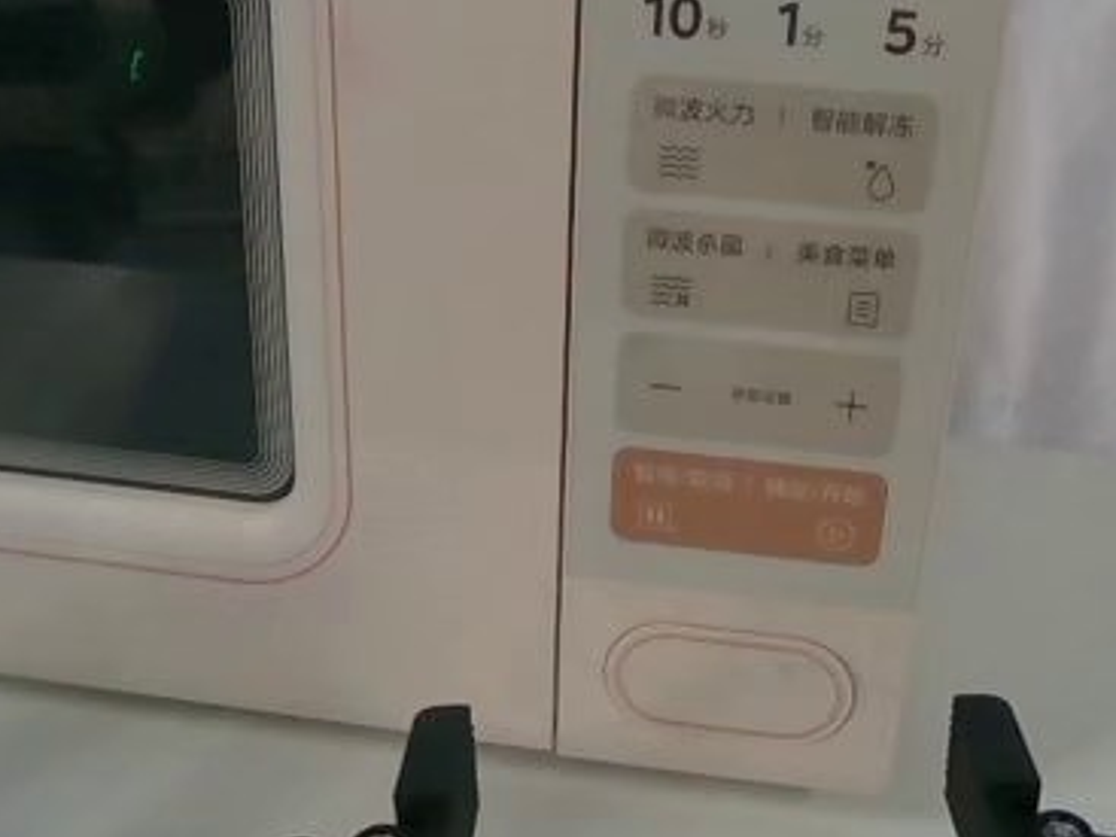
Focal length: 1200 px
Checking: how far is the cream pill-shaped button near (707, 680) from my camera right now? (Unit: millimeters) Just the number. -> 276
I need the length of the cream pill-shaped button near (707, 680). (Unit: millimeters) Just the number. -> 57
